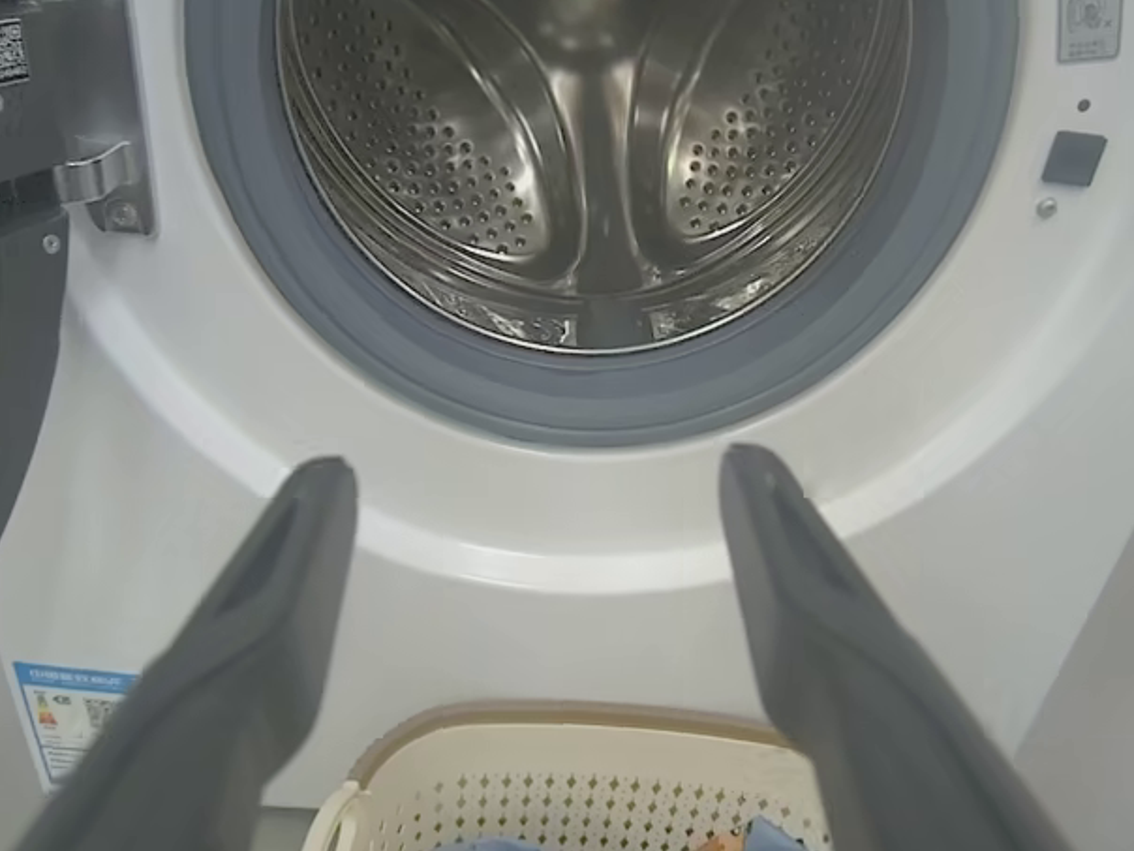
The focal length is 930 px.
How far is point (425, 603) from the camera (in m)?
0.48
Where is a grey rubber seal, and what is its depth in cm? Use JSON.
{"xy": [676, 391], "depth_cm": 44.2}
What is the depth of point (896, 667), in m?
0.07
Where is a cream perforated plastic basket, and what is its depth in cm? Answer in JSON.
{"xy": [609, 786], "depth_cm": 53.0}
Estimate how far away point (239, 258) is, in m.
0.41
